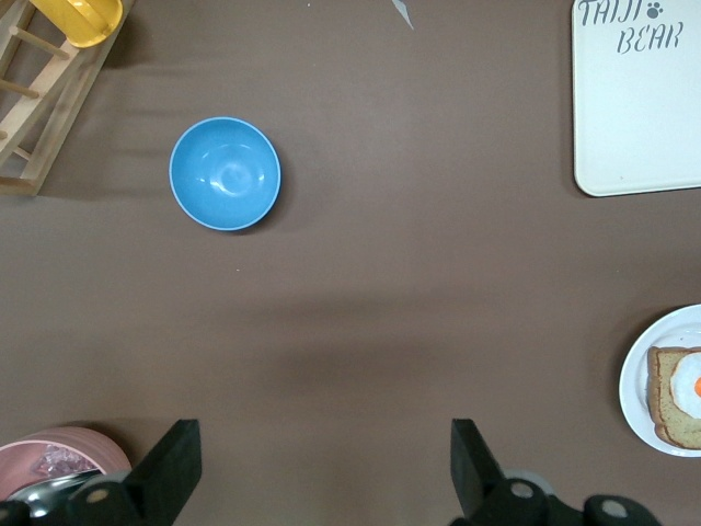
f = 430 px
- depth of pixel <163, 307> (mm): 589
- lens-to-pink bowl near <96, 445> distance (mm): 556
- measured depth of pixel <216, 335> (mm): 594
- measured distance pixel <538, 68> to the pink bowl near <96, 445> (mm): 760
